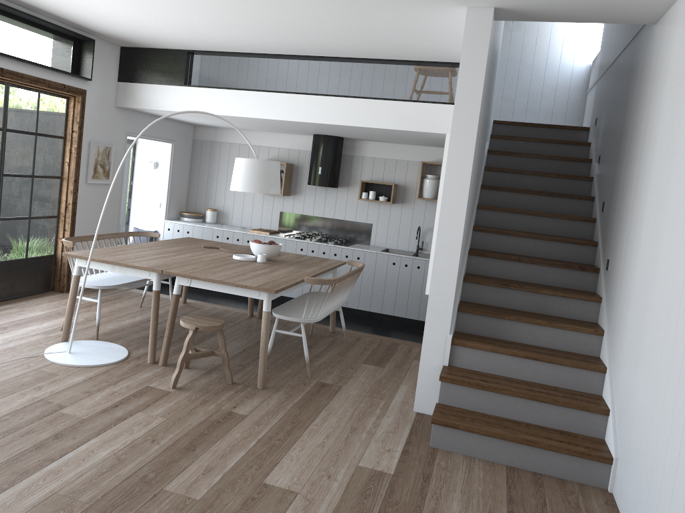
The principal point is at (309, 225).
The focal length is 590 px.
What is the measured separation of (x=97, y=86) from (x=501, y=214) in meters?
4.54

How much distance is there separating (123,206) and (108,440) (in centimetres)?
549

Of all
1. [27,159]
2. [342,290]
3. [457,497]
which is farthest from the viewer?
[27,159]

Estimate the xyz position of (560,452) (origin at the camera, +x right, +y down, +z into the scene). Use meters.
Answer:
(1.47, 1.32, 3.43)

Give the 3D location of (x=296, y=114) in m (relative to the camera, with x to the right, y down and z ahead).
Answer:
(-0.13, -1.17, 6.27)

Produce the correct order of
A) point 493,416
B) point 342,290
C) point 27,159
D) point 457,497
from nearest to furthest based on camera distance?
1. point 457,497
2. point 493,416
3. point 342,290
4. point 27,159

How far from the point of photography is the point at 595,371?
387cm

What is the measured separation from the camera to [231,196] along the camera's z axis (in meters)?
8.63

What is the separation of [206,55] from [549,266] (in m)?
4.28

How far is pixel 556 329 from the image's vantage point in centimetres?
419

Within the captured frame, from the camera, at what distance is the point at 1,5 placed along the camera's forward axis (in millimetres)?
5202

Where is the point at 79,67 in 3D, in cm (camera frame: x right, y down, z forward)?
(-250, -172, 645)

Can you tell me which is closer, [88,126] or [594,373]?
[594,373]

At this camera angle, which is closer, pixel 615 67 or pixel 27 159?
pixel 615 67

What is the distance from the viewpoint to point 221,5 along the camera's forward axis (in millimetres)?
4649

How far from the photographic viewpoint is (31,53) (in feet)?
19.1

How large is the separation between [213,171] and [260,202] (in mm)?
885

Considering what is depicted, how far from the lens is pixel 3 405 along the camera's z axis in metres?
3.59

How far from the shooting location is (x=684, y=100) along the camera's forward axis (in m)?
3.02

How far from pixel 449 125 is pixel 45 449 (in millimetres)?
4409

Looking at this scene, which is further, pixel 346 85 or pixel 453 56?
pixel 346 85

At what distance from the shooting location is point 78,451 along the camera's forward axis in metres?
3.13

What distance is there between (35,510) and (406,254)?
19.0 feet
